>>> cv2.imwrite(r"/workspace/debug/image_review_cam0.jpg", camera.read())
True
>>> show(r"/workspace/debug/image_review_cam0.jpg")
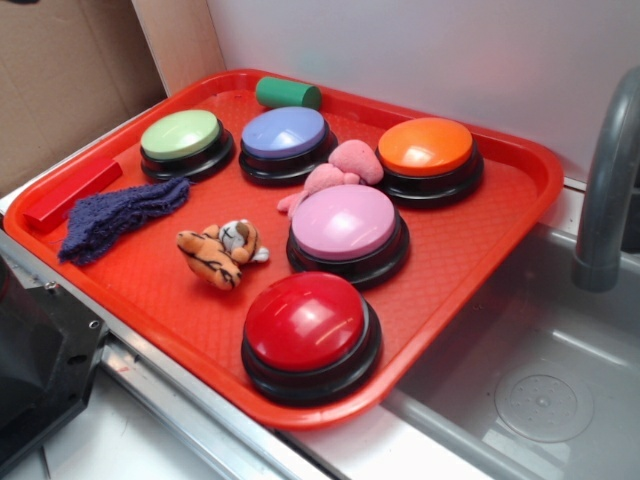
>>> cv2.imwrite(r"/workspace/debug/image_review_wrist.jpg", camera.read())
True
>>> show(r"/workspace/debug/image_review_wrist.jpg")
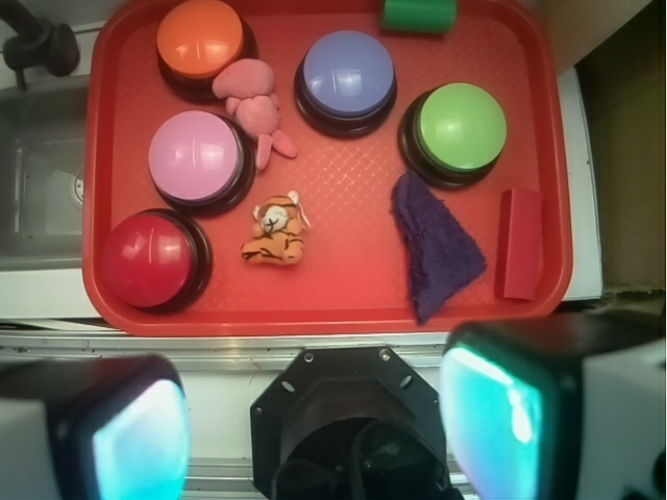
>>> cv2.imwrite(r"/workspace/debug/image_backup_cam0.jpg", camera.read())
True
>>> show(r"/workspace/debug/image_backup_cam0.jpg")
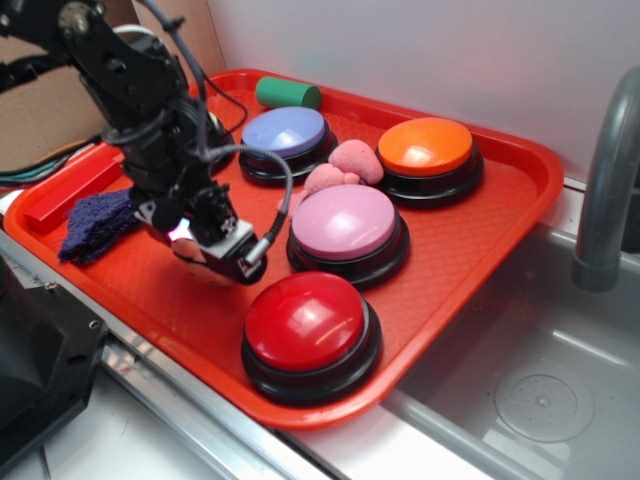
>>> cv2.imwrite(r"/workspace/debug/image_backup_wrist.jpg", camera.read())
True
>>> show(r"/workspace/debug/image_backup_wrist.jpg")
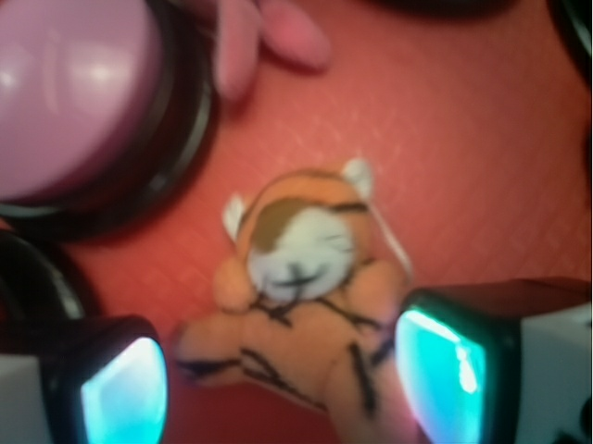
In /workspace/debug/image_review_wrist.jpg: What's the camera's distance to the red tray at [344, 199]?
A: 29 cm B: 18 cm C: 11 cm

A

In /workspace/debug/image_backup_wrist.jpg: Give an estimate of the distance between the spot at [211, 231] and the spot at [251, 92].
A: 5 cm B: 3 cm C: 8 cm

A

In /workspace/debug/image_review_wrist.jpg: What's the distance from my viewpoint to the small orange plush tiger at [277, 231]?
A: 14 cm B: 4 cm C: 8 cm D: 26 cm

D

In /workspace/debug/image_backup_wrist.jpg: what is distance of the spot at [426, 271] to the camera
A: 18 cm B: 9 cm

B

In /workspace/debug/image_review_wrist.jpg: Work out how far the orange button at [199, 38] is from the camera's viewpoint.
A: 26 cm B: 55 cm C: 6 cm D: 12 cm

A

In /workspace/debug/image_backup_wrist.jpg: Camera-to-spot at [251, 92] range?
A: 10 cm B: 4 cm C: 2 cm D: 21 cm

A

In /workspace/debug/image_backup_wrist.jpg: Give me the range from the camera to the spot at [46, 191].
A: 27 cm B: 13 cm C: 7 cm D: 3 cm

C

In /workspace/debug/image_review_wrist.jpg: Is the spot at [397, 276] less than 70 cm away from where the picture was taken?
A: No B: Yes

B

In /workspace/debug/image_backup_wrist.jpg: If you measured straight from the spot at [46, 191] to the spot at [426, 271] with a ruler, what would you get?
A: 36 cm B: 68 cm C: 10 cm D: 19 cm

C

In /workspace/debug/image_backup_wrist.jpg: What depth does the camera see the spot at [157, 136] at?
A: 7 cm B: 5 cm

A

